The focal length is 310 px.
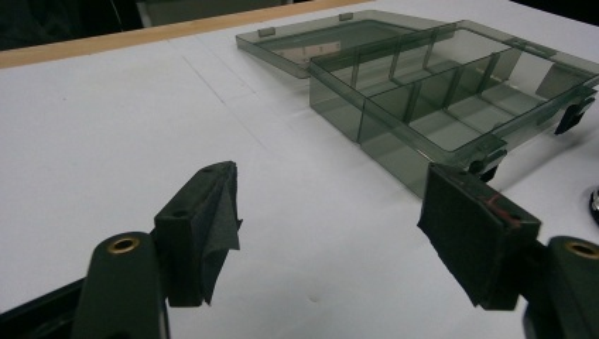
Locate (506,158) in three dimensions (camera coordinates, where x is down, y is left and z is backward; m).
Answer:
(-0.008, -0.150, -0.221)

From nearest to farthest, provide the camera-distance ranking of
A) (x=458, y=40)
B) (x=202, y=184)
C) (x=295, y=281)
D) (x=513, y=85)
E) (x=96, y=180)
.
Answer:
(x=202, y=184) < (x=295, y=281) < (x=96, y=180) < (x=513, y=85) < (x=458, y=40)

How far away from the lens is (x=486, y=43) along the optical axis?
299mm

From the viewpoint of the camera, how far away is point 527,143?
9.28 inches

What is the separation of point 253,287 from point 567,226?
18.3cm

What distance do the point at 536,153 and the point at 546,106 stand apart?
4.1 centimetres

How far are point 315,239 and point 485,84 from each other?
224 millimetres

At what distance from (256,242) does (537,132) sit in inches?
8.78

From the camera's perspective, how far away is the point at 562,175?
0.690 ft

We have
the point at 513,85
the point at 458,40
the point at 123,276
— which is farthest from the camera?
the point at 458,40

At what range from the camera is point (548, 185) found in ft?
0.665

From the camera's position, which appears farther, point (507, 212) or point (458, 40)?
point (458, 40)

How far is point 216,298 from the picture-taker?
0.141 m

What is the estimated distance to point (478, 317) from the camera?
139mm

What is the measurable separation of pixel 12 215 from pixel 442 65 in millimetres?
373

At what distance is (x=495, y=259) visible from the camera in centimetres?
6.7

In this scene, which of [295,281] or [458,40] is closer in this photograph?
[295,281]

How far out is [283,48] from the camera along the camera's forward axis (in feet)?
1.129

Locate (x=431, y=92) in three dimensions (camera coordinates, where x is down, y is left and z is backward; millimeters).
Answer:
(-60, -102, -236)

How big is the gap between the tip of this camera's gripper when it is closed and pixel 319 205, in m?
0.071

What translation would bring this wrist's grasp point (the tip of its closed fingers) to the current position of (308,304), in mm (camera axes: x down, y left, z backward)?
(54, 5, -27)

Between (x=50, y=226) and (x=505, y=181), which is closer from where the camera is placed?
(x=50, y=226)

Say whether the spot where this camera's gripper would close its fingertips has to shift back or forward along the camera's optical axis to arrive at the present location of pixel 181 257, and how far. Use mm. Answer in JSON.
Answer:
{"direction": "back", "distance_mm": 45}

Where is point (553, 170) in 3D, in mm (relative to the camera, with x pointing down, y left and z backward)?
(0, -178, -214)

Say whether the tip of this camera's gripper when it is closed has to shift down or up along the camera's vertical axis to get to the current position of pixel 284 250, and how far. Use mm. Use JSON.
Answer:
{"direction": "down", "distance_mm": 35}

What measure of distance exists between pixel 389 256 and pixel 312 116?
0.131m

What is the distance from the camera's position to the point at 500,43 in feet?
0.950
